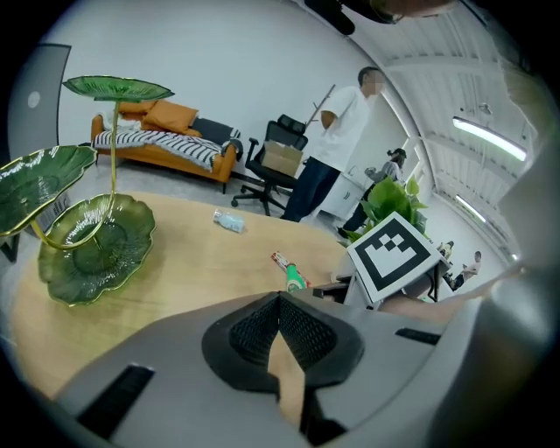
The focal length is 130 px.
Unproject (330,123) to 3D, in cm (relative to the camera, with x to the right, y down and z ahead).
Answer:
(35.4, -71.3, 76.3)

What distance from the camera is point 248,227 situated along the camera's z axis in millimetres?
380

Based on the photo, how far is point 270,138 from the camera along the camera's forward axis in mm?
1391

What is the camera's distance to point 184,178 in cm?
123.3

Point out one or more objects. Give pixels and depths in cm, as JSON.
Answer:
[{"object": "crumpled pale-blue packet", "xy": [228, 220], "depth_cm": 32.9}]

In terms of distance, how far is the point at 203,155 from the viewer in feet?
3.36

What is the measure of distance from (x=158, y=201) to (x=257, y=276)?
1.081ft

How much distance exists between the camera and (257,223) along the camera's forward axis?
0.41m

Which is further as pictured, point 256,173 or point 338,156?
point 256,173

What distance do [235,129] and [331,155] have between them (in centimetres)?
129.8

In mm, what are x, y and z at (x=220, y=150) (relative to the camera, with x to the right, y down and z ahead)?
(-606, -775, 1188)

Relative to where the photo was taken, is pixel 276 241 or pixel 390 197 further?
pixel 276 241

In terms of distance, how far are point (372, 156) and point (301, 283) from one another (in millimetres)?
2895

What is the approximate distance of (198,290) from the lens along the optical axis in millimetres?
190

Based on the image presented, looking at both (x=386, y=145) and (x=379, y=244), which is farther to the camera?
(x=386, y=145)

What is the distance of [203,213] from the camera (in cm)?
33.9

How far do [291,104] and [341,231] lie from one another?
196.1cm

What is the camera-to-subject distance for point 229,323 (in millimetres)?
62
